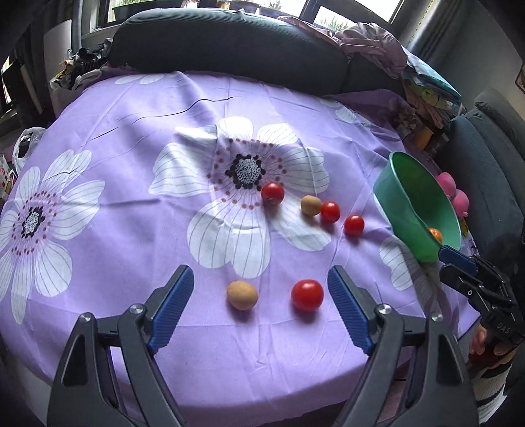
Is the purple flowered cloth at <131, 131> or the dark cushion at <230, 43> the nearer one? purple flowered cloth
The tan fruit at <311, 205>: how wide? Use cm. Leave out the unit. 2.6
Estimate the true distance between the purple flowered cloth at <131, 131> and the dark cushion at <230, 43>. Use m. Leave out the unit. 0.395
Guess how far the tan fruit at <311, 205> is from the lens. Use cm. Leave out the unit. 24.0
